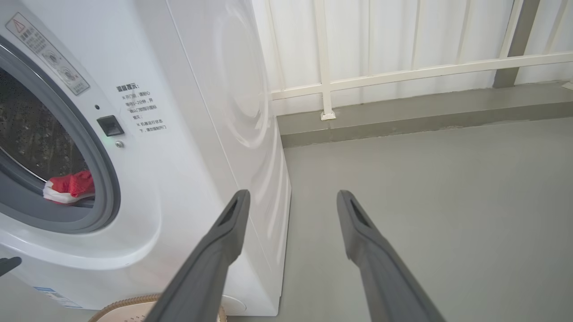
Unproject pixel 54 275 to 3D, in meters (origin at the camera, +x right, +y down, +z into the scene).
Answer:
(-0.481, 0.236, 0.431)

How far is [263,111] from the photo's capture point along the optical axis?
50.4 centimetres

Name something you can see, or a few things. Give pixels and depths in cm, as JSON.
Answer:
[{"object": "white railing", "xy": [404, 74], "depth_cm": 94.3}]

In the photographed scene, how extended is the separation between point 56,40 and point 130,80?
0.278 ft

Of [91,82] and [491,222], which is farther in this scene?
[491,222]

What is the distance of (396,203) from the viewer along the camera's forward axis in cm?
66.4

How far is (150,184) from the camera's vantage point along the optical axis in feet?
0.92

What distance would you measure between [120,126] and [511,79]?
1.54 m

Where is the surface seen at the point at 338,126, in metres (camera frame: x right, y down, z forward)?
(0.234, -0.157, 0.994)

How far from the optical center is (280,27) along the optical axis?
0.91 meters

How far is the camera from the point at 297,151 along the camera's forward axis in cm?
100.2

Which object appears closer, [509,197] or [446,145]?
[509,197]

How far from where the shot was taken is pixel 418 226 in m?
0.58

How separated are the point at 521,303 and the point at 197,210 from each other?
24.20 inches

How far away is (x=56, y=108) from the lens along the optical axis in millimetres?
227

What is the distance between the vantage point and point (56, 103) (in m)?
0.23

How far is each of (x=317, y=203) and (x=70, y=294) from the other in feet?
2.21

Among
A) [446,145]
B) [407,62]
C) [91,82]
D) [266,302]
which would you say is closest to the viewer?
[91,82]
